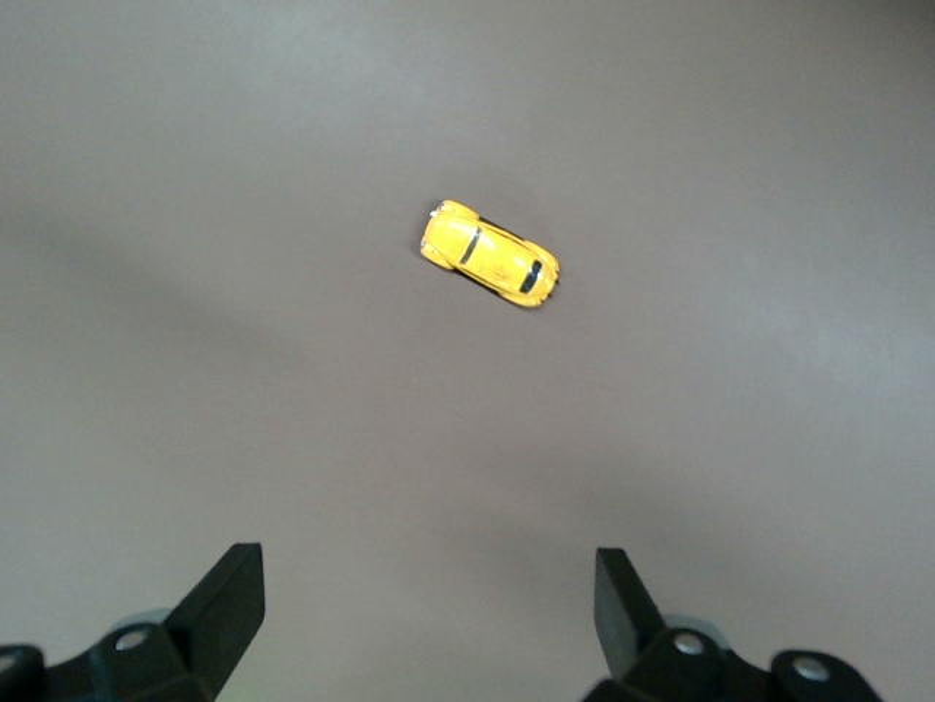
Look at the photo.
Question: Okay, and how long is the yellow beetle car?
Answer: 10.4 cm

